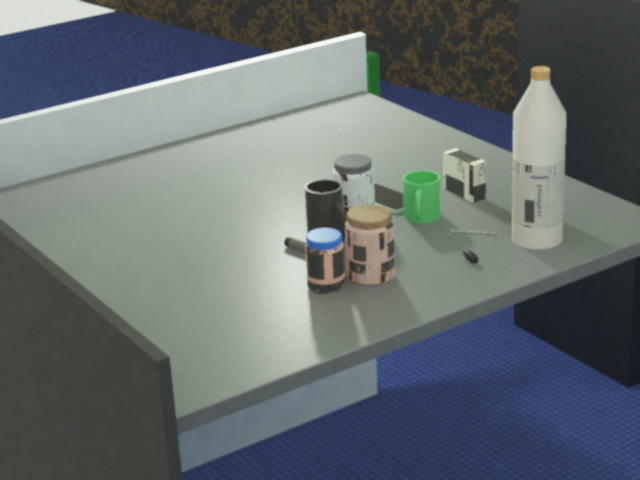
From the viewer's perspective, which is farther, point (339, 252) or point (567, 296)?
point (567, 296)

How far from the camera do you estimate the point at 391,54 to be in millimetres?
5746

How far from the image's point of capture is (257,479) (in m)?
3.248

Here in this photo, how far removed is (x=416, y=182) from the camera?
2567mm

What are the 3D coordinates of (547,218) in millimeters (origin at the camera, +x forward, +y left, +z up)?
(2389, -390, 37)

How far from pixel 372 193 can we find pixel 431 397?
1135 millimetres

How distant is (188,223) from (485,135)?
2.783m

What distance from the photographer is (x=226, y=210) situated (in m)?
2.626

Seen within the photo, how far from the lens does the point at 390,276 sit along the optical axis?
231.7cm

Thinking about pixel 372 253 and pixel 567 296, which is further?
pixel 567 296

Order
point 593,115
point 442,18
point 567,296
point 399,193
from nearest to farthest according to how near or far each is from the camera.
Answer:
1. point 399,193
2. point 593,115
3. point 567,296
4. point 442,18

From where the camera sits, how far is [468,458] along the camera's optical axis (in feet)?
10.781

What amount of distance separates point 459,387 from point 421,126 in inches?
34.27

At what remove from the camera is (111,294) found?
2330mm

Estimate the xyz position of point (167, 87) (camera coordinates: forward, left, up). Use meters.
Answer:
(2.922, 0.320, 0.320)

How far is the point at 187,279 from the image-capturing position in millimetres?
2368

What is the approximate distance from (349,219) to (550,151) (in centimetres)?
36.2
